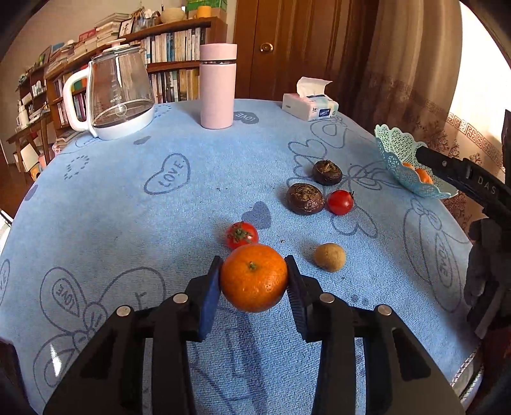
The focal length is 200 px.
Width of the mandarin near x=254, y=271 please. 35 mm
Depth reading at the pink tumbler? 241 mm
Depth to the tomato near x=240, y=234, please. 152 mm
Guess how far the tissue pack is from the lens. 387 mm
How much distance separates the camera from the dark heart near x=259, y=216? 199 mm
